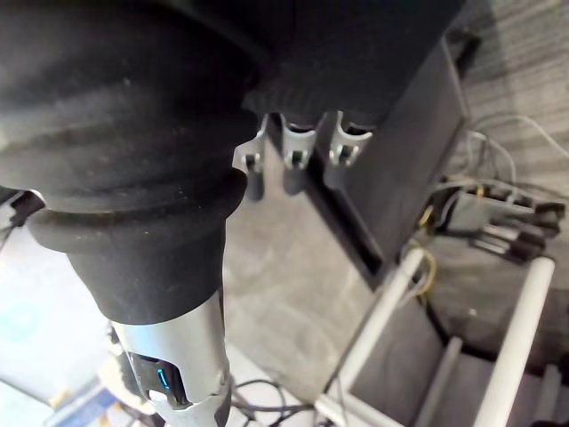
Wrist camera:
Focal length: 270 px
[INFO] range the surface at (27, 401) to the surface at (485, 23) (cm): 113.1
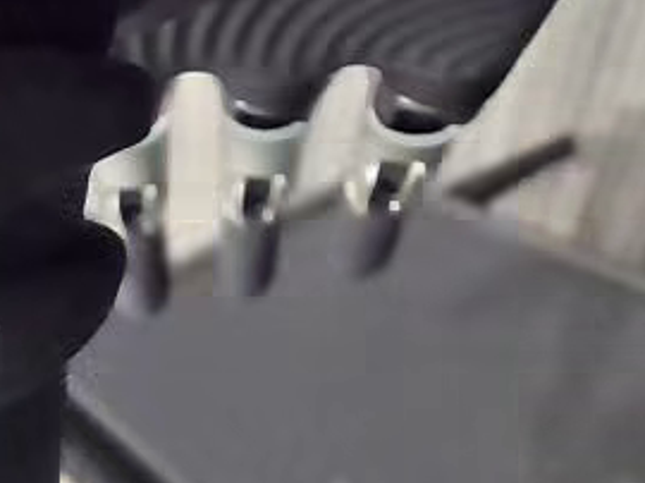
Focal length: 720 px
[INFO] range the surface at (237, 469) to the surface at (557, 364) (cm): 19.9
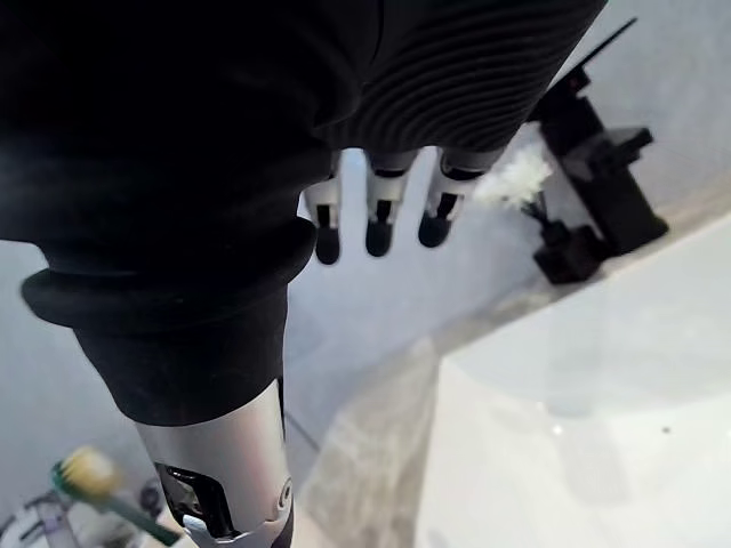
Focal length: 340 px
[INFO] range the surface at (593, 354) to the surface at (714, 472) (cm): 11.2
